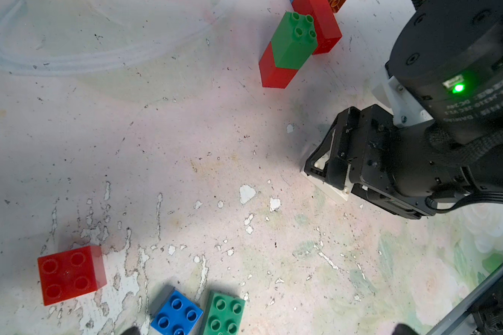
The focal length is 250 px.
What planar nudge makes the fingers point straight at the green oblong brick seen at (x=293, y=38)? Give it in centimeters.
Shift it 2.7 cm to the right and 9.6 cm up.
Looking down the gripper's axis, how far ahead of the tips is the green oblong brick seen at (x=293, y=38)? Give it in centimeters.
Estimated 22.5 cm.
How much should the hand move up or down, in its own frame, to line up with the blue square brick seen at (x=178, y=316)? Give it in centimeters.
The gripper's vertical error to the blue square brick seen at (x=178, y=316), expressed in its own frame, is 10.3 cm down.
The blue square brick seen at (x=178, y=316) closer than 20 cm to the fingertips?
Yes
